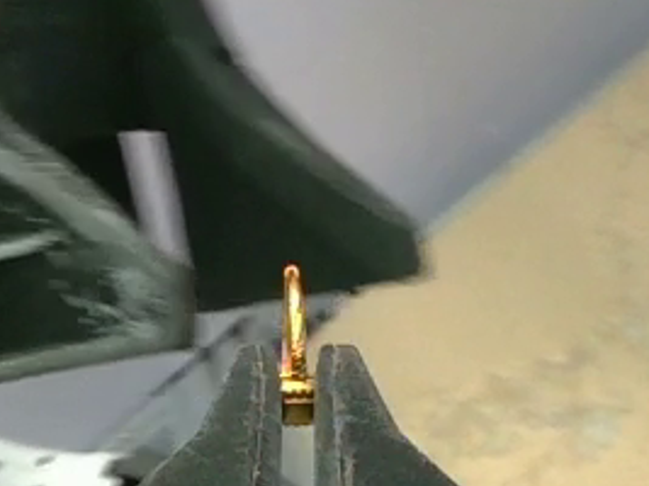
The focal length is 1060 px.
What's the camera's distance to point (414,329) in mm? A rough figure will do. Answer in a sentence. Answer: The picture puts point (414,329) at a depth of 686 millimeters.
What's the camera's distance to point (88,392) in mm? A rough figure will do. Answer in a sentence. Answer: The picture puts point (88,392) at a depth of 802 millimeters.
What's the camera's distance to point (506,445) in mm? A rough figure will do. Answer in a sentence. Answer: The picture puts point (506,445) at a depth of 572 millimeters.
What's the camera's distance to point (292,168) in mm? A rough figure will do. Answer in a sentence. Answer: The picture puts point (292,168) at a depth of 239 millimeters.
